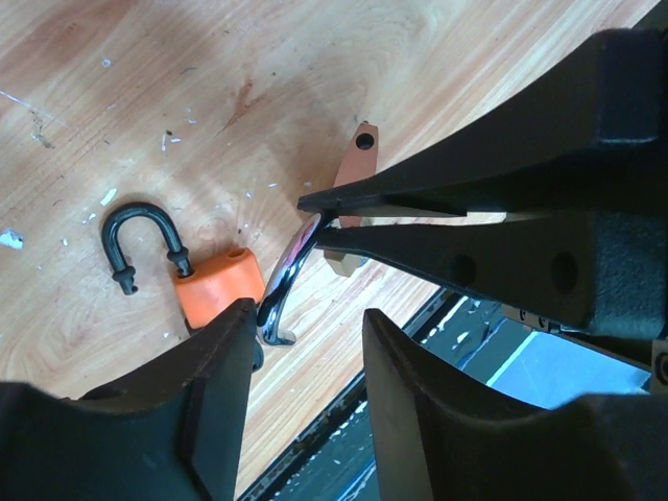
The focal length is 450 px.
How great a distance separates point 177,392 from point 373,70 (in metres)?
0.213

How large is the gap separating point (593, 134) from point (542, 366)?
0.476 m

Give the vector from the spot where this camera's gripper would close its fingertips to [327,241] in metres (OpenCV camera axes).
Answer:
(0.006, -0.023, 0.015)

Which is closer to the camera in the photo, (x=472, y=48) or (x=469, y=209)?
(x=469, y=209)

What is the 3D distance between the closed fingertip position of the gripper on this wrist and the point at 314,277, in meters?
0.124

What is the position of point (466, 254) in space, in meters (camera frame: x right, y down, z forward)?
(0.034, 0.001, 0.118)

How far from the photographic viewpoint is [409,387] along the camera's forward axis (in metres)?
0.080

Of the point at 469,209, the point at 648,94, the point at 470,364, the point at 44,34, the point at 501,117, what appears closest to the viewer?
the point at 648,94

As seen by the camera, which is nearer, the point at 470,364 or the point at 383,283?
the point at 383,283

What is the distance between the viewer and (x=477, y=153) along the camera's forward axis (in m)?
0.114

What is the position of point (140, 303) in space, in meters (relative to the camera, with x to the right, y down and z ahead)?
(-0.095, 0.026, 0.216)

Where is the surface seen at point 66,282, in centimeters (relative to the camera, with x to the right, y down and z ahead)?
(-11.9, 1.4, 19.3)

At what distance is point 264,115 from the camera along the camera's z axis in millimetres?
217

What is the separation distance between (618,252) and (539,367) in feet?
1.523

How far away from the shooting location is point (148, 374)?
8.2cm

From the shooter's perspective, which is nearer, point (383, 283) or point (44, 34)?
point (44, 34)

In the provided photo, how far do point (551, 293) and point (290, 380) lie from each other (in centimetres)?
22.9

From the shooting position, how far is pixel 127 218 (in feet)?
0.630

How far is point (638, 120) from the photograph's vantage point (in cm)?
8.0

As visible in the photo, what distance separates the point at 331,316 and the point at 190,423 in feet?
0.741

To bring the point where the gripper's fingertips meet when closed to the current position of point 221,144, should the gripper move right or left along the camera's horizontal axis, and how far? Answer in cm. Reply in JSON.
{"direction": "left", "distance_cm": 4.4}

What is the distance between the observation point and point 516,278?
0.101 m

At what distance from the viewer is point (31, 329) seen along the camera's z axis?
19.1 cm

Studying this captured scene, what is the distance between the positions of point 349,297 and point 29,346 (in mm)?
179

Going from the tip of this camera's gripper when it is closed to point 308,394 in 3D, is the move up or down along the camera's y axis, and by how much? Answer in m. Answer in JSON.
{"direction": "down", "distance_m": 0.079}

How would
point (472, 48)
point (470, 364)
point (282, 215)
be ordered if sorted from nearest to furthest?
point (282, 215)
point (472, 48)
point (470, 364)

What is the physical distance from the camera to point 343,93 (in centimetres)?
23.7
